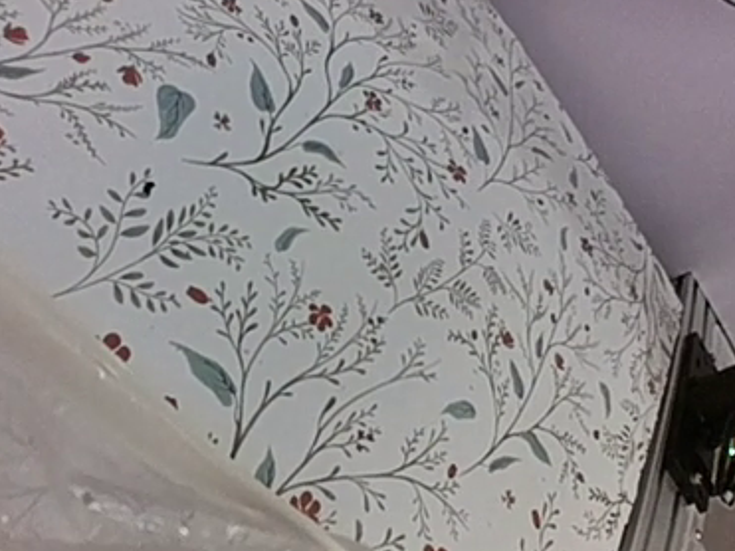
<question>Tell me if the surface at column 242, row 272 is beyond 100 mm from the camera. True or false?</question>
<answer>true</answer>
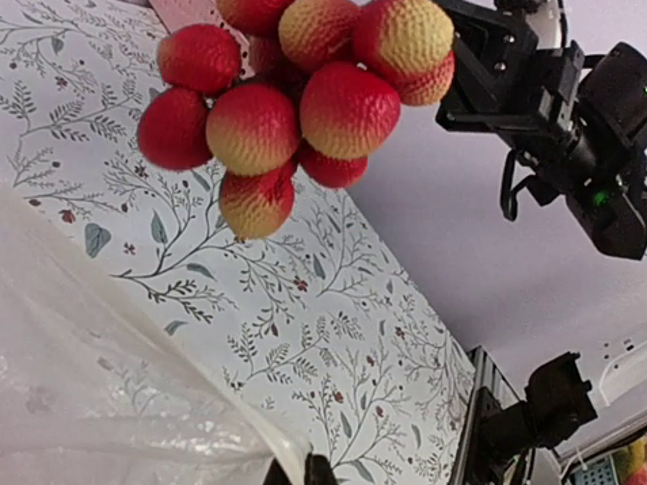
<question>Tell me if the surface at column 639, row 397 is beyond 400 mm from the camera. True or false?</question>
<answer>true</answer>
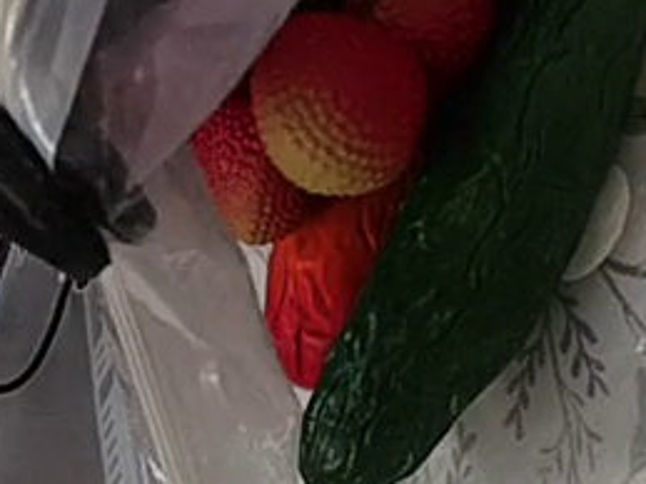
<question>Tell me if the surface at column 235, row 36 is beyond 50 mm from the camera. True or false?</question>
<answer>true</answer>
